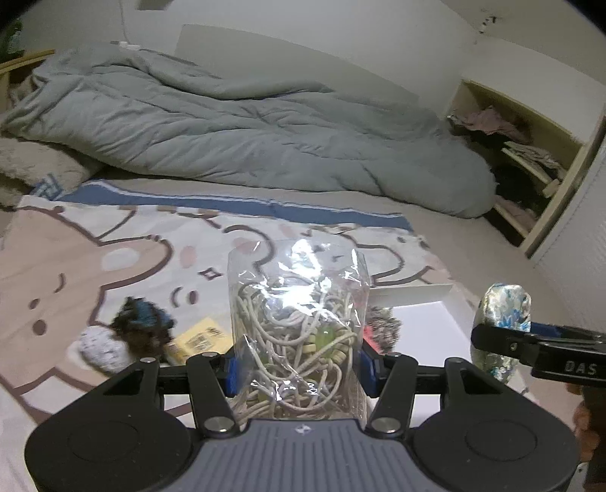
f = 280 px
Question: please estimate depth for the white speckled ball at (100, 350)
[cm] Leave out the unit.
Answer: 24.6

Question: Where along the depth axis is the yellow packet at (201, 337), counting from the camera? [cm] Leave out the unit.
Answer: 31.2

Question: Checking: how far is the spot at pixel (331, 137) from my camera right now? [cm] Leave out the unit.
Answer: 77.1

